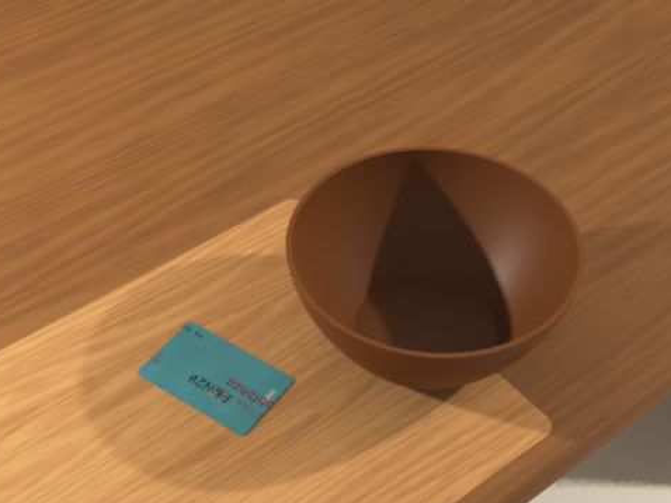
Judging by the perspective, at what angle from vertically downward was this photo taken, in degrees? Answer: 45 deg
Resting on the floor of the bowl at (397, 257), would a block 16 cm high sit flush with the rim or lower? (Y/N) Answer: N
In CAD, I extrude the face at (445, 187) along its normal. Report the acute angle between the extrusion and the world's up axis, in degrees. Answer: 68 deg
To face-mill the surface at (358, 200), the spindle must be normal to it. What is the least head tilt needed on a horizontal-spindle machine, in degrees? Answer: 22 deg
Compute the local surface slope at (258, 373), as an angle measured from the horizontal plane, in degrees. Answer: 0 deg
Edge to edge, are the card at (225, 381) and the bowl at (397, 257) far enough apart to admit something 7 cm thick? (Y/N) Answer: N
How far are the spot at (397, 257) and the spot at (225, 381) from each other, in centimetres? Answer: 15 cm
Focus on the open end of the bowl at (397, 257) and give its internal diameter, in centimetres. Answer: 17 cm
